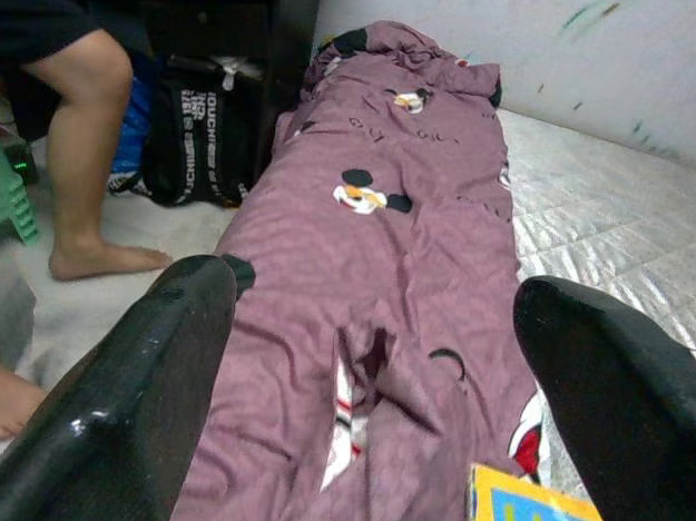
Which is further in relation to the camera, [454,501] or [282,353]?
[282,353]

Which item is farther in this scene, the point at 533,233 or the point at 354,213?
the point at 533,233

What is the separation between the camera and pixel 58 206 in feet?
3.04

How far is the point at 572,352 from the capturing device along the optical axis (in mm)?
79

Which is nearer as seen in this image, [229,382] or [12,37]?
[229,382]

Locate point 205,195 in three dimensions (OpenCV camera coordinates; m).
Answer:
(-0.400, -0.183, 1.274)

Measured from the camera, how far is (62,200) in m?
0.92

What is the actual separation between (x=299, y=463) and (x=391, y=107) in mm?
838

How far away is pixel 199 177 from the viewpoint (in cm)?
122.8

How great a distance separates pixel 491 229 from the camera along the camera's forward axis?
724 millimetres

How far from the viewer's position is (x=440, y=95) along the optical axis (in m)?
1.16

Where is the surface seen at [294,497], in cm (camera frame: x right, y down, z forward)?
(-3.5, 15.8, 30.1)

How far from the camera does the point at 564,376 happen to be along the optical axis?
82 mm

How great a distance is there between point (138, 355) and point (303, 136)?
33.41 inches

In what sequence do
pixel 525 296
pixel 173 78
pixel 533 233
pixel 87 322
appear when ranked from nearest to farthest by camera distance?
pixel 525 296 → pixel 533 233 → pixel 87 322 → pixel 173 78

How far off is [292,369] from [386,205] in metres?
0.37

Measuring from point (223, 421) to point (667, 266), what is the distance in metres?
0.84

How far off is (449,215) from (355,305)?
28.3 cm

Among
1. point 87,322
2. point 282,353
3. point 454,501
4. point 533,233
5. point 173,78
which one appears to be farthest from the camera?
point 173,78

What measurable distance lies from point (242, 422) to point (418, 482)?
15.8cm

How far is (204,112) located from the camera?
3.754ft

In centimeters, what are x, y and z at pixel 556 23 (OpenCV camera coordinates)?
(56.2, -63.9, 121.1)

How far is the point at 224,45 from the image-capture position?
1.03m
